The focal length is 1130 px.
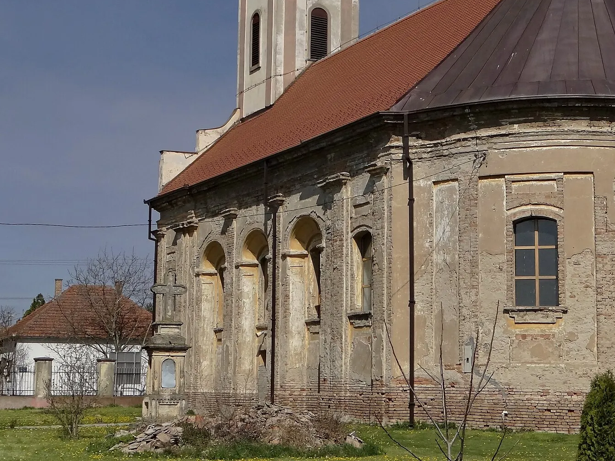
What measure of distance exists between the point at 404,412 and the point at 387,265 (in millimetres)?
3596

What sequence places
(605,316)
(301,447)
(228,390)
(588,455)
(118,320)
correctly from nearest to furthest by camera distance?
(588,455)
(301,447)
(605,316)
(228,390)
(118,320)

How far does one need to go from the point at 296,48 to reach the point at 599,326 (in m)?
20.4

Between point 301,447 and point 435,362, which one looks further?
point 435,362

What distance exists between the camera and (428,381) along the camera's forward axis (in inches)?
1067

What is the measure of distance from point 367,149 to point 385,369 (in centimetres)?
569

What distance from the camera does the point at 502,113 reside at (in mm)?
26663

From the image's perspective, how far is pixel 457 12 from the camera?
33494 mm

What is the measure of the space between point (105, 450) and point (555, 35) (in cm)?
1478

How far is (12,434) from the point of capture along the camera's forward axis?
27.6 meters

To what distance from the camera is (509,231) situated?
87.3 feet

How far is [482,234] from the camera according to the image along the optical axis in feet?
87.9

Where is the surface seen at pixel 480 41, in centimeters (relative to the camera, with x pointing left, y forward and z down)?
(-456, 2960, -499)

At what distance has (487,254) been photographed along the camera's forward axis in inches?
1051

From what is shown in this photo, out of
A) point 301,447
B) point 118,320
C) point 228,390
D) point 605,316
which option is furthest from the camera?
point 118,320

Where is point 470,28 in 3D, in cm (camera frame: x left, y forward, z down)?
(-454, 3116, -561)

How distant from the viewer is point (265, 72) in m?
43.0

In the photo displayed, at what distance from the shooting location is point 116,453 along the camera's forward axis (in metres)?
21.2

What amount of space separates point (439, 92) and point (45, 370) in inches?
1105

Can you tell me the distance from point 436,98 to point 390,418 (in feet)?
25.9

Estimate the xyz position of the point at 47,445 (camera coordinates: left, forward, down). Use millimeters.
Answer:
(5297, 23630, 4382)

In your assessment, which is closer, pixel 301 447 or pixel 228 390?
pixel 301 447

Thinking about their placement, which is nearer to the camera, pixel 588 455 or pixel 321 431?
pixel 588 455
